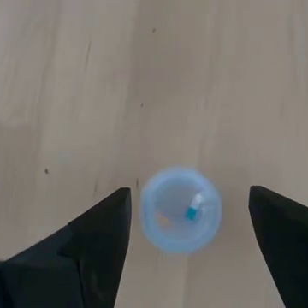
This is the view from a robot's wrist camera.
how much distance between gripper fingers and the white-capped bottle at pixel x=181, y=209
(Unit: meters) Straight-line range from the fingertips to the white-capped bottle at pixel x=181, y=209: 0.050m.
